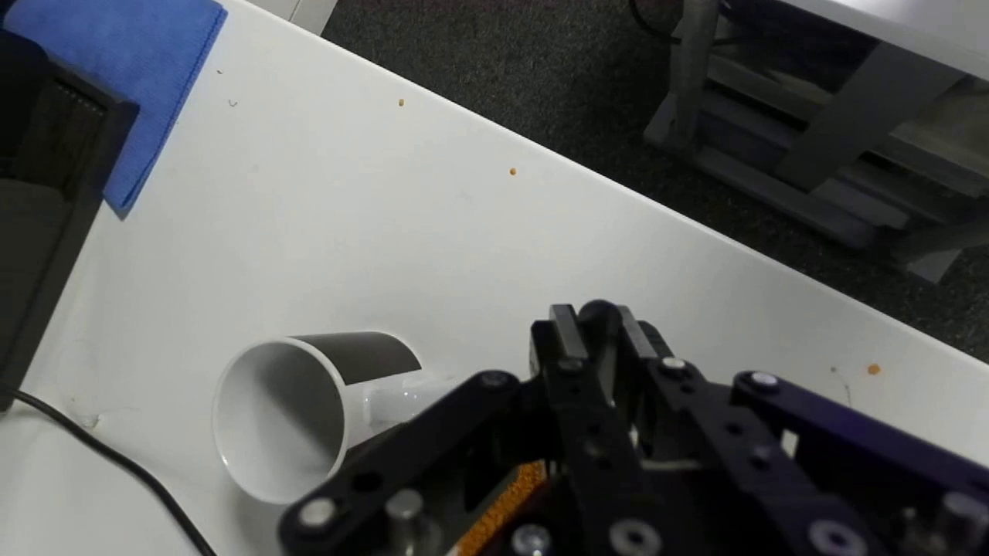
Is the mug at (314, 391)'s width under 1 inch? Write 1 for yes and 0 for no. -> 0
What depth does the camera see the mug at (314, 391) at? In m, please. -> 0.355 metres
